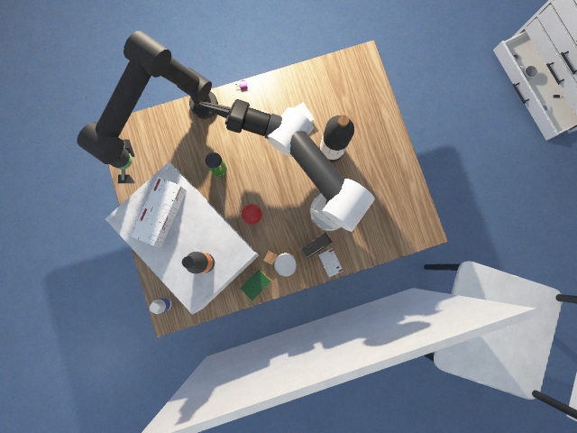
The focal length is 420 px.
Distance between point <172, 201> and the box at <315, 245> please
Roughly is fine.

0.4 m

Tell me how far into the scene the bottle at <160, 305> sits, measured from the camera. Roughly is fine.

1.3 m

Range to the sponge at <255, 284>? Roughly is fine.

1.4 m

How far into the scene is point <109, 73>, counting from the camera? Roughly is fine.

2.2 m

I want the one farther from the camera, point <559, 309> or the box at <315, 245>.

point <559, 309>

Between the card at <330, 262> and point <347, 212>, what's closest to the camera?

point <347, 212>

